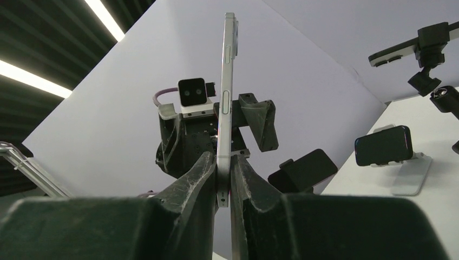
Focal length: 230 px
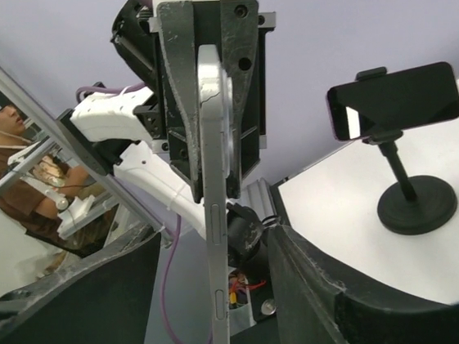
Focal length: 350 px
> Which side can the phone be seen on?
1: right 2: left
1
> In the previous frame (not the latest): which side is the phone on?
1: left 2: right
2
